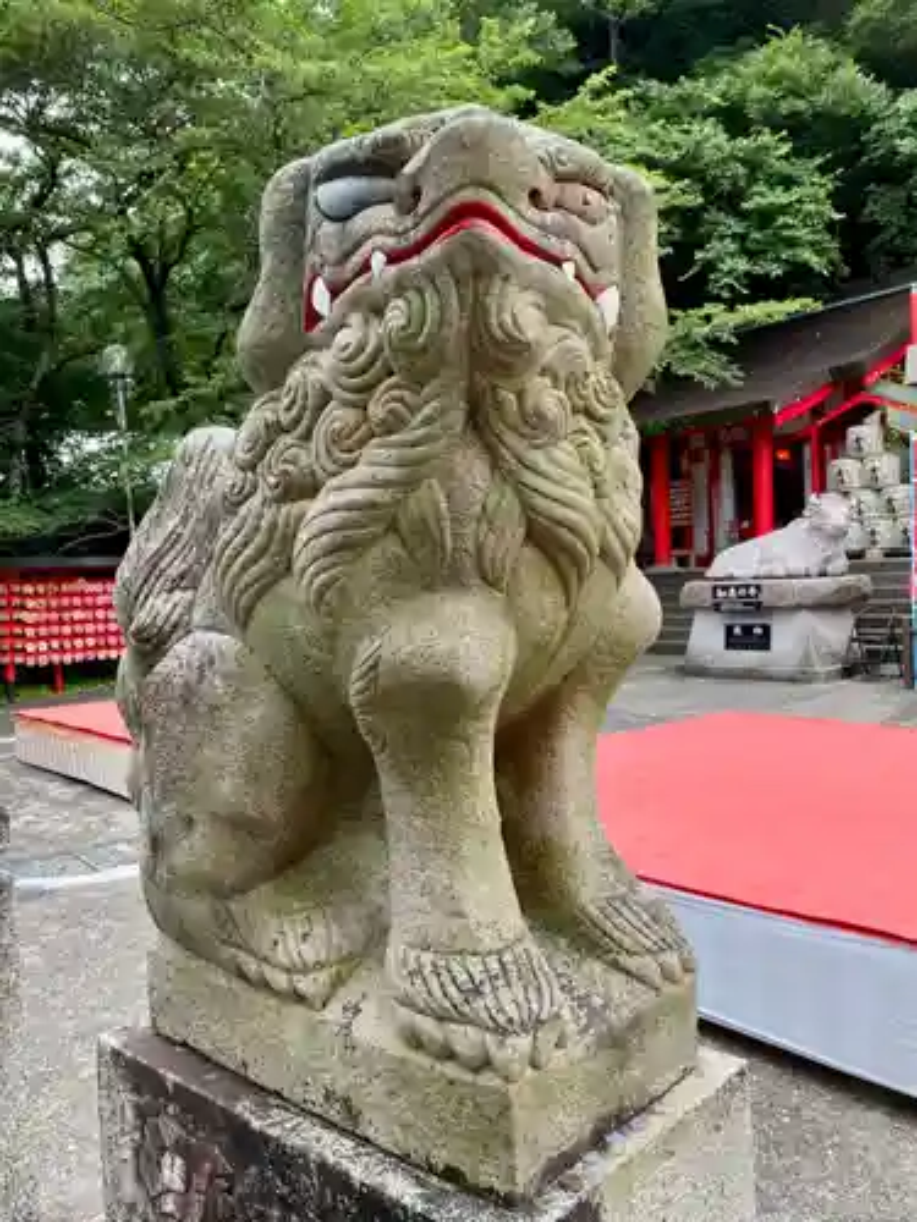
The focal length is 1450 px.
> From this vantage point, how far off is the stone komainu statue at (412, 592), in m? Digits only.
1.350
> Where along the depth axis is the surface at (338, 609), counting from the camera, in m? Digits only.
1.365
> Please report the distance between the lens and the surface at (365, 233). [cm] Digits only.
131.3
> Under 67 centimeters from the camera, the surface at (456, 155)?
no
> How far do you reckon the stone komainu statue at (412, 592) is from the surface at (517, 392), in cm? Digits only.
20.9
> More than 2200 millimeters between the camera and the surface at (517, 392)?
no
